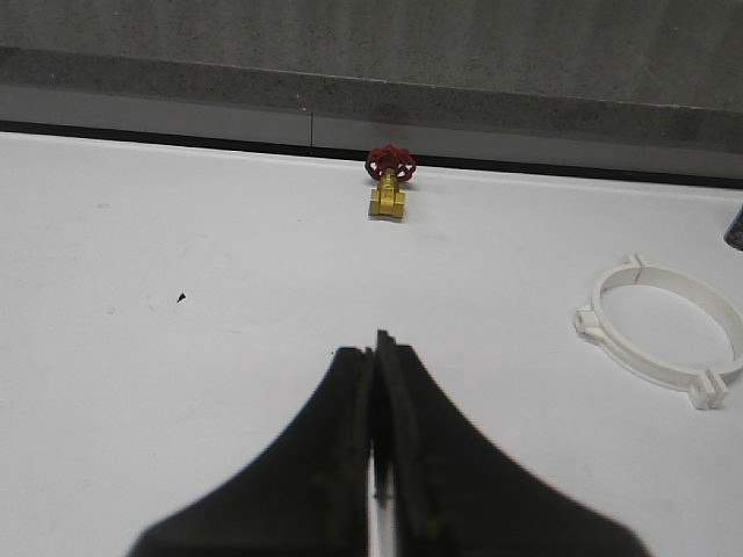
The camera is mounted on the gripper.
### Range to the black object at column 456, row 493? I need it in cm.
6.6

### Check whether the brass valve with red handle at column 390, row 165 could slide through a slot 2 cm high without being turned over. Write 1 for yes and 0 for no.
0

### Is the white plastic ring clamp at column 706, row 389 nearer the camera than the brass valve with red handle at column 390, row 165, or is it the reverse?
white plastic ring clamp

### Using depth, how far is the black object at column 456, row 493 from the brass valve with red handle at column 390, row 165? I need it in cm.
52.5

